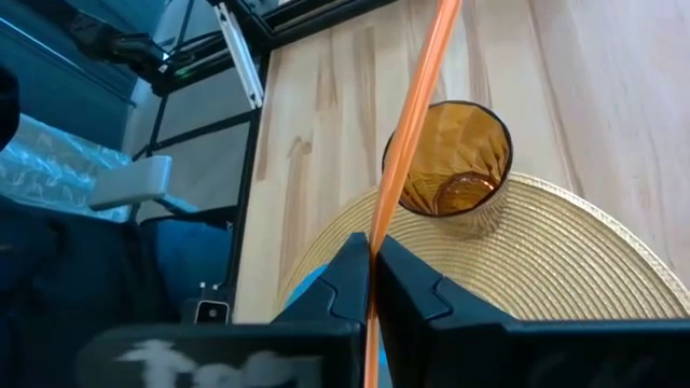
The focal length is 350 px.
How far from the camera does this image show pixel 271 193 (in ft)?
1.516

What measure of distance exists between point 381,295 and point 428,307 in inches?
1.12

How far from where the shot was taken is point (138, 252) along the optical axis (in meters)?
0.697

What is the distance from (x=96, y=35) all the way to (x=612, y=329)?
718 mm

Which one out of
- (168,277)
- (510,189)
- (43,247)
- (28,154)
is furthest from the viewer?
(28,154)

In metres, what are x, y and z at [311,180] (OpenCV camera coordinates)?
(-0.040, -0.014, 0.438)

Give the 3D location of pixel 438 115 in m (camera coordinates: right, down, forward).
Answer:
(0.071, -0.057, 0.264)

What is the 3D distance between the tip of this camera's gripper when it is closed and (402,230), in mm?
253

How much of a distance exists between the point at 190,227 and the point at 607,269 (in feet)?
2.434

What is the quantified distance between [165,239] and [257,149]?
0.372 m

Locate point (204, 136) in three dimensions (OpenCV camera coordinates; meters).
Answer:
(-0.796, -0.316, 2.007)

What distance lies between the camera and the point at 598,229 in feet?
0.911

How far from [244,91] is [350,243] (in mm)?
524

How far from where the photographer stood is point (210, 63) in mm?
625

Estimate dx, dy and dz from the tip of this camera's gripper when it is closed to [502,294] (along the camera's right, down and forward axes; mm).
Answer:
(123, 68, 184)

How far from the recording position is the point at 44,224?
585 millimetres

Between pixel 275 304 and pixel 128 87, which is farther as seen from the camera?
pixel 128 87

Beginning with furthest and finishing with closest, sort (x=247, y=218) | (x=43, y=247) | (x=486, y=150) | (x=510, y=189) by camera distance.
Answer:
1. (x=43, y=247)
2. (x=247, y=218)
3. (x=510, y=189)
4. (x=486, y=150)

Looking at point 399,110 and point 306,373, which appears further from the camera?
point 399,110

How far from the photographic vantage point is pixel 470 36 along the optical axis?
0.406 meters

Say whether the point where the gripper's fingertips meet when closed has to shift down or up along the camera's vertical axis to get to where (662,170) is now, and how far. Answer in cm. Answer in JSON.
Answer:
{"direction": "up", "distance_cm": 3.5}

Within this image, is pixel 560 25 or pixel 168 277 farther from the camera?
pixel 168 277

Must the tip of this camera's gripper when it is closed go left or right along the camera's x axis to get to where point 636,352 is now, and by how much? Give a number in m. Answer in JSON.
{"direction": "right", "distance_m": 0.019}

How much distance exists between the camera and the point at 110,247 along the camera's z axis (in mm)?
658

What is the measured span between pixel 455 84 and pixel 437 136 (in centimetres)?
14.4

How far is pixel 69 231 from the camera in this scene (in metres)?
0.617

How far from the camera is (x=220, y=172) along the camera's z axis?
181.3cm
